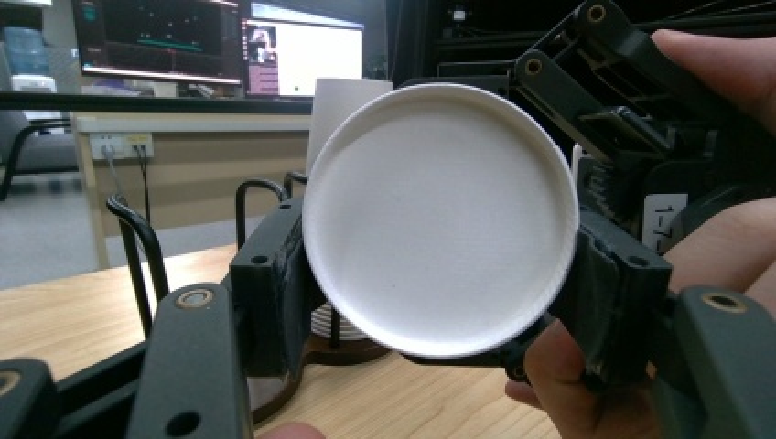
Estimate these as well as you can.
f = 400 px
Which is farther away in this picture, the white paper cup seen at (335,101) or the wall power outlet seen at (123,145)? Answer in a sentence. When the white paper cup seen at (335,101) and the wall power outlet seen at (123,145) are compared by camera distance, the farther is the wall power outlet.
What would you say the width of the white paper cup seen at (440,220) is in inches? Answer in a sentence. The white paper cup seen at (440,220) is approximately 2.7 in in width.
